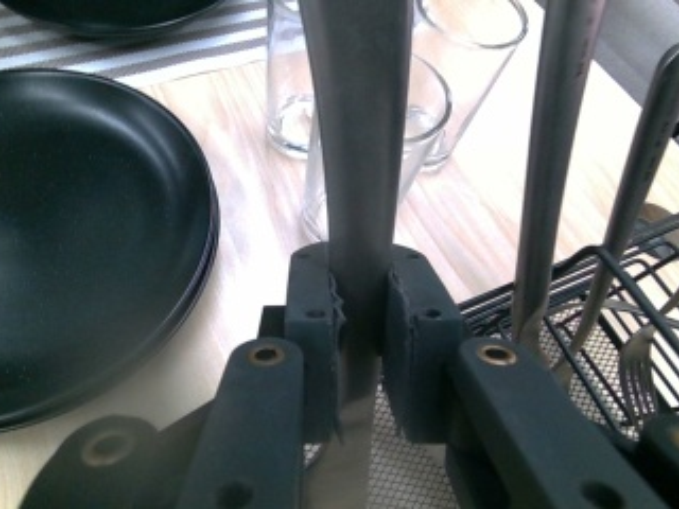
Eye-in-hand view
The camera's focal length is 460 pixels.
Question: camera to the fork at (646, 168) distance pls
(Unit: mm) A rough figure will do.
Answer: 137 mm

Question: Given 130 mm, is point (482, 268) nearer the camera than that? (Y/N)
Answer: N

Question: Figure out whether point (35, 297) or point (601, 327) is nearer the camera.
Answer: point (35, 297)

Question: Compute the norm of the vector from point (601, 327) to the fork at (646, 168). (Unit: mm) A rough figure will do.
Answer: 158 mm

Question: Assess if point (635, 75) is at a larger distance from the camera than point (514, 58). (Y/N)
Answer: Y

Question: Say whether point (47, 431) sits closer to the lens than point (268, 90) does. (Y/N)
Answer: Y

